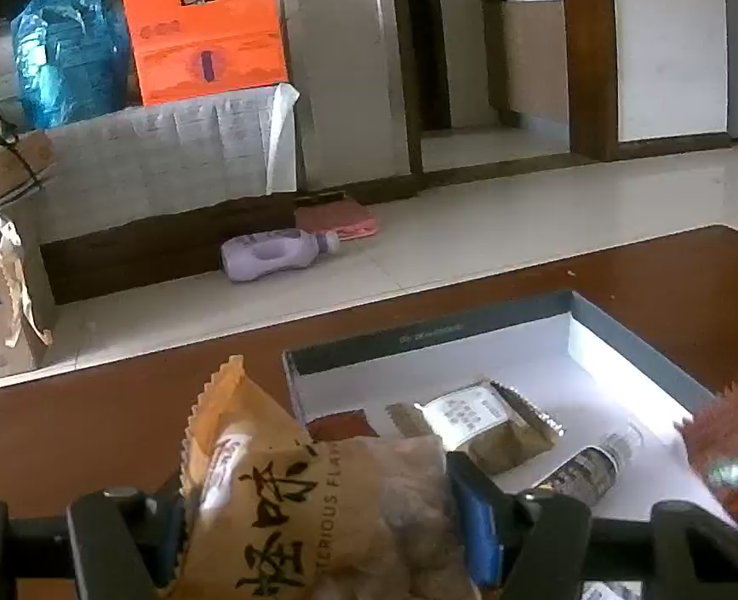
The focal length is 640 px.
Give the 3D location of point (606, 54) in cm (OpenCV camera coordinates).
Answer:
(101.9, -104.1, 241.9)

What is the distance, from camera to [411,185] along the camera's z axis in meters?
2.288

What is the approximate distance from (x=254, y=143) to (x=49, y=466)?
4.823 ft

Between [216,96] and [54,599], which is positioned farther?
[216,96]

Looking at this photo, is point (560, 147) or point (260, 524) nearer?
point (260, 524)

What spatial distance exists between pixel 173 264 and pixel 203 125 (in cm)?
40.2

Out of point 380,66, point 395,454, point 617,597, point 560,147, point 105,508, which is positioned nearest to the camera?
point 105,508

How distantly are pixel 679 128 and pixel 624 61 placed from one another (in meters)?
0.486

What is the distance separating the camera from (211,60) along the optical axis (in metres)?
1.571

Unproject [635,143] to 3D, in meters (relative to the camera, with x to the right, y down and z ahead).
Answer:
(1.210, -0.706, 2.630)

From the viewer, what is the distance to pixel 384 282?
1592 millimetres

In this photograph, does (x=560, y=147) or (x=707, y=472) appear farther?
(x=560, y=147)

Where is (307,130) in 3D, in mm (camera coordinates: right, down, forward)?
(-205, -579, 2109)

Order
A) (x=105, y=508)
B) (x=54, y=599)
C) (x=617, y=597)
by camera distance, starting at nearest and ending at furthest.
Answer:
1. (x=105, y=508)
2. (x=617, y=597)
3. (x=54, y=599)

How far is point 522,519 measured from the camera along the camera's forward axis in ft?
0.354

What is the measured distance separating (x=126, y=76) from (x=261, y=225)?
0.584m

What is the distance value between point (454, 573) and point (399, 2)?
225.0cm

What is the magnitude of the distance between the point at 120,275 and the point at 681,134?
253.1 cm

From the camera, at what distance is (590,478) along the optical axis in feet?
0.789

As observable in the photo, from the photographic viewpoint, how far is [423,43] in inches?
132.19

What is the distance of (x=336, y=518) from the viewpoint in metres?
0.114

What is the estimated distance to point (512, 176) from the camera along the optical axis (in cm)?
246.7

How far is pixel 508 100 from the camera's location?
11.277 feet
